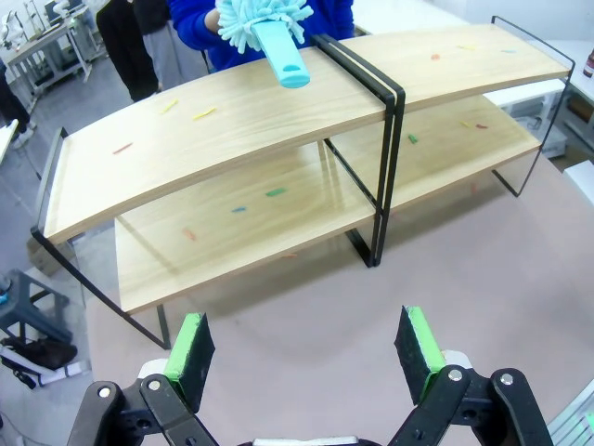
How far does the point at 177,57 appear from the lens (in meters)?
2.215

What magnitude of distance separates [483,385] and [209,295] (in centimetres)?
57.5

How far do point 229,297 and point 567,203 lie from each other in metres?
0.808

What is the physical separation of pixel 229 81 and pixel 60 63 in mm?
4788

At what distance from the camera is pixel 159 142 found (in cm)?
34.6

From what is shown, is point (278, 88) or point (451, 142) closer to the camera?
point (278, 88)

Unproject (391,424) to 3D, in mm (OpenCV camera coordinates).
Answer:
(145, 302, 447)

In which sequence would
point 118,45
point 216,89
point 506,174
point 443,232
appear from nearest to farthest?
1. point 216,89
2. point 443,232
3. point 506,174
4. point 118,45

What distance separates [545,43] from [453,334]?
554mm

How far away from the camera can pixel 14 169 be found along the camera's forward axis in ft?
8.469

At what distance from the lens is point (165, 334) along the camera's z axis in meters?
0.564

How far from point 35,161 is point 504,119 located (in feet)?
11.946

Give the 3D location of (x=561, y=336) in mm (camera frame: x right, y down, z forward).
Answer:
(499, 205, 472)

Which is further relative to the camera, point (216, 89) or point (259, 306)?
point (259, 306)

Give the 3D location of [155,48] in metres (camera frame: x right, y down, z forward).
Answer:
(-1.049, -1.326, 2.097)

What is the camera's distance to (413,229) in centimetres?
64.7

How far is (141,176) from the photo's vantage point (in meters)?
0.317

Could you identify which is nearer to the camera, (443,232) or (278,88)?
(278,88)

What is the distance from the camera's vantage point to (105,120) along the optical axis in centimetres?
40.0

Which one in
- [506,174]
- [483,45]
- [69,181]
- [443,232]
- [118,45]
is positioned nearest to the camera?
[69,181]

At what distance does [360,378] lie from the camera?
495 mm

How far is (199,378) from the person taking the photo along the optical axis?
11.5cm

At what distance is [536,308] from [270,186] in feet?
1.787
